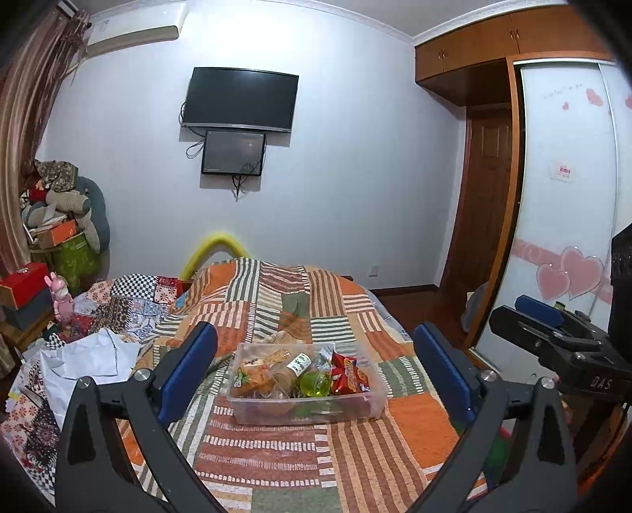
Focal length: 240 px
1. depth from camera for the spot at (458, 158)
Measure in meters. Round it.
2.02 m
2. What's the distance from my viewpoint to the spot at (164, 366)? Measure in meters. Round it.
0.07 m
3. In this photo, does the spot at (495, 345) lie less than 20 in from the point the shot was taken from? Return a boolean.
false
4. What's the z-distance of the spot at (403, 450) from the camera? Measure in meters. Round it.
0.27 m
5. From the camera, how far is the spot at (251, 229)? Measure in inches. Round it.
64 in
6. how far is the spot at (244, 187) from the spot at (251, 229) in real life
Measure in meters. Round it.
0.29 m
